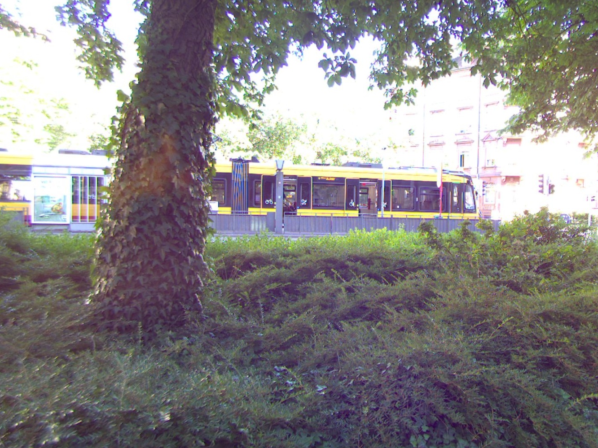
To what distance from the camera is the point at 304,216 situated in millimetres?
19941

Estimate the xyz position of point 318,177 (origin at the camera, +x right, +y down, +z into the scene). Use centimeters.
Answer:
(102, -222, 2203)

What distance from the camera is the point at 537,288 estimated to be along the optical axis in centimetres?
454

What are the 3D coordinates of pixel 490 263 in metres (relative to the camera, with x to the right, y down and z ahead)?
(2.35, 0.47, 5.21)

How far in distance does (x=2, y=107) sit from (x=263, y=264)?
3691cm

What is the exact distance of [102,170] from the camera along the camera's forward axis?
362cm

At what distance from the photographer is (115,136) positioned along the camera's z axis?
11.8 feet

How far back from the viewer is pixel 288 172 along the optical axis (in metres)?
22.1

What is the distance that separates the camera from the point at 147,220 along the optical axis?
3.47m

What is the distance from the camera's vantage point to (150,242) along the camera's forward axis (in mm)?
3462

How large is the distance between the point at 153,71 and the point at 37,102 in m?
39.2

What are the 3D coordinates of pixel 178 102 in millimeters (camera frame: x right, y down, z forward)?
(-912, -895, 3510)

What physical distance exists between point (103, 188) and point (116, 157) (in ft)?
0.80

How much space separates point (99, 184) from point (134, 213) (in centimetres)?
34

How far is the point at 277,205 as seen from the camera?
1974cm

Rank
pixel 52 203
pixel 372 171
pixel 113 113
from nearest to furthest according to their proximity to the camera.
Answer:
pixel 113 113 → pixel 52 203 → pixel 372 171

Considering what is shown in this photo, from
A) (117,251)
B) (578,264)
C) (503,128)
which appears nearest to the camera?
(117,251)

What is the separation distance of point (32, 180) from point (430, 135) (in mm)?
40061

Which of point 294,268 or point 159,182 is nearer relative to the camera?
point 159,182

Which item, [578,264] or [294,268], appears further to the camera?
[578,264]

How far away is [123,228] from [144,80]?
107 centimetres

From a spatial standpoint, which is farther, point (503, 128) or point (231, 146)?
point (231, 146)

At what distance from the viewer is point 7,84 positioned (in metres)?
35.0
